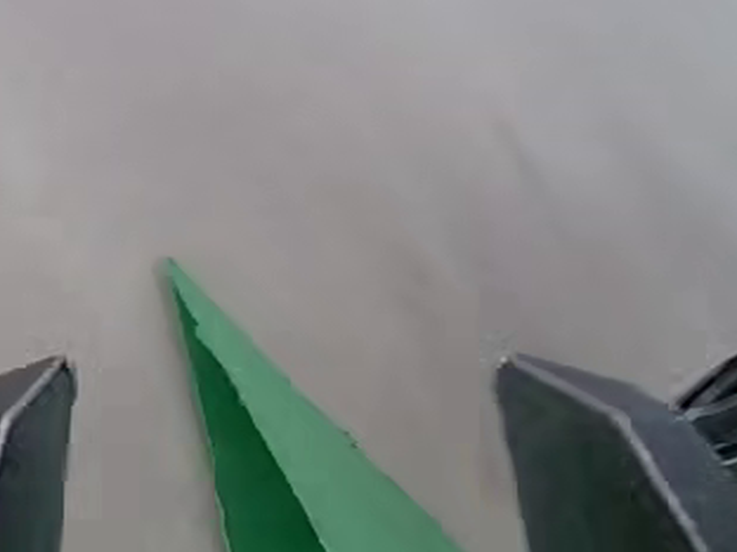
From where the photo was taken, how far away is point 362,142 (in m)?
0.231

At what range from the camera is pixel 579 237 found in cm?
27.8

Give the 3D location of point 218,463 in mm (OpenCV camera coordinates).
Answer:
(-26, 32, 157)

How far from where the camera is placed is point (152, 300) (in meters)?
0.166

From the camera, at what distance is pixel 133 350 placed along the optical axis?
15.8cm

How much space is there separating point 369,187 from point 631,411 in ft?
0.490

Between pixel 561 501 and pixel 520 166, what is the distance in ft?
0.650

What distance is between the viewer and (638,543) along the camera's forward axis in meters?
0.071

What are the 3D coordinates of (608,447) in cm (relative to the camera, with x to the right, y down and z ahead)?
(1.9, 1.4, 7.8)

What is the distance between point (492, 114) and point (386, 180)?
63 mm

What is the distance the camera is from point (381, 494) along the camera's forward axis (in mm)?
178

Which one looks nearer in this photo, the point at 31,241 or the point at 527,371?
the point at 527,371

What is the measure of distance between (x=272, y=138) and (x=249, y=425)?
0.073 meters

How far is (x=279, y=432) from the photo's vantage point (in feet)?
0.547

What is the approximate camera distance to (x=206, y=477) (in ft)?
0.509

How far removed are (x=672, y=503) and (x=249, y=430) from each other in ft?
0.343

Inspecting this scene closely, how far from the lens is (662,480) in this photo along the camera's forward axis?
0.072m

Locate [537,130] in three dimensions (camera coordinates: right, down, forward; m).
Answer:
(0.049, -0.043, 0.292)

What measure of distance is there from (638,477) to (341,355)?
0.120 metres

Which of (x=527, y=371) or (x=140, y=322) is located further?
(x=140, y=322)
